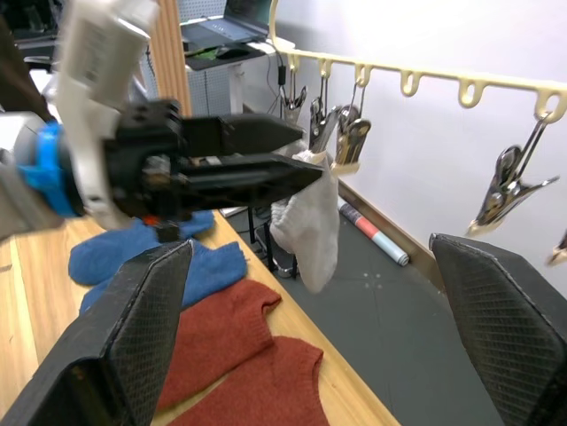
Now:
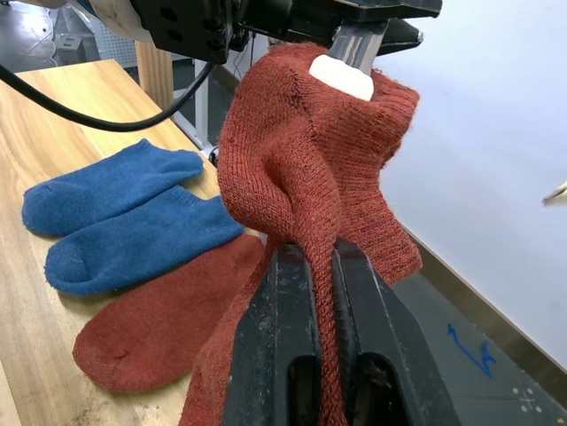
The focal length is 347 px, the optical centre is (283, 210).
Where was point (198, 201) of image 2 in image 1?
[207, 251]
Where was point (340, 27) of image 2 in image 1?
moved
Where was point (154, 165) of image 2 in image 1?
hidden
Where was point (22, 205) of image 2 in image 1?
[69, 259]
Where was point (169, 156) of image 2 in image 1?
hidden
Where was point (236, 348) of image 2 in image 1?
on the gripper
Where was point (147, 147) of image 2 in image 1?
hidden
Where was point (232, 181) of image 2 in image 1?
moved
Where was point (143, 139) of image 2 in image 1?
hidden
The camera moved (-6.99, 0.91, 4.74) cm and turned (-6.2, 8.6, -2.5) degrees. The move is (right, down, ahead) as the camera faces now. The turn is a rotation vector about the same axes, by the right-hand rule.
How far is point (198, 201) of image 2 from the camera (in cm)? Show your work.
In image 1: (207, 251)
Lens distortion: small
With the camera's turn undone = (207, 251) rotated by (6.2, -8.6, 2.5) degrees = (150, 210)
Disparity in x = 150 - 198 = -48 px
Pixels from centre = 150 - 283 = -133 px
Depth = (focal length * move right - pixels from centre * move ahead) / disparity = (347 * (-6.99) - (-133) * 4.74) / (-48) = (-2425.53 - (-630.42)) / (-48) = -1795.11 / (-48) = 37.4 cm
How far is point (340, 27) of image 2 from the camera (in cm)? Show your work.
In image 1: it moved, so can't triangulate
Estimated depth: about 13.7 cm
